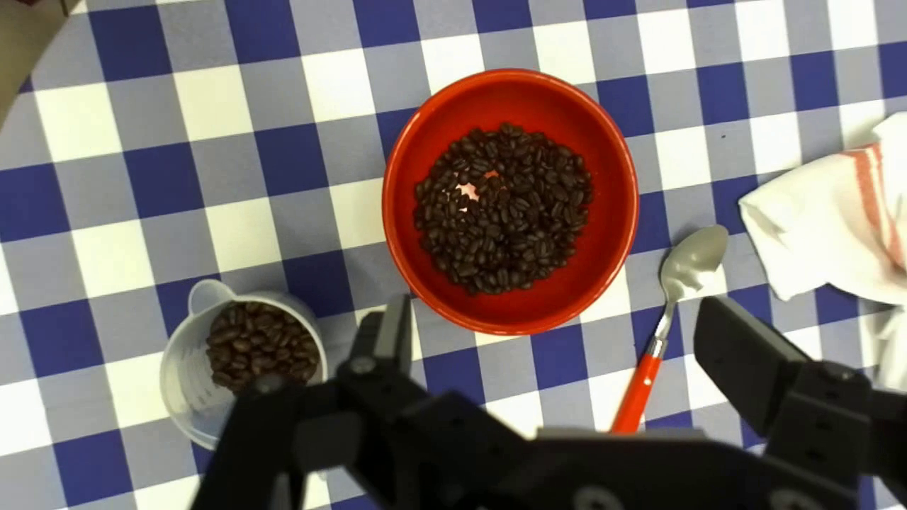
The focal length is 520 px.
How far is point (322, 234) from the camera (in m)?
0.353
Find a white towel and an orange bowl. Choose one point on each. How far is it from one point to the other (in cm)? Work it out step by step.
White towel: at (815, 219), depth ~ 40.3 cm
Orange bowl: at (510, 313), depth ~ 35.2 cm
Offset across the image ~ 25.1 cm
Depth offset = 40.3 - 35.2 = 5.1 cm
Total distance = sqrt(offset across the image**2 + depth offset**2) = sqrt(25.1**2 + 5.1**2) = 25.6 cm
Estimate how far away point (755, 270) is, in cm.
41.0
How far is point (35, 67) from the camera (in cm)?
32.0
